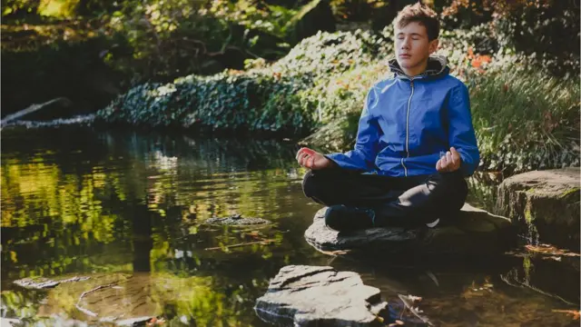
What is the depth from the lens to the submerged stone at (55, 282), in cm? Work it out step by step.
Opposite edges: (13, 281), (88, 279)
True span parallel to the image plane: about 35.4 cm
Span in pixels = sqrt((88 - 13)^2 + (281 - 279)^2) = 75 px
Focal length: about 800 px
Depth = focal length * true span / span in pixels = 800 * 35.4 / 75 = 377.6 cm
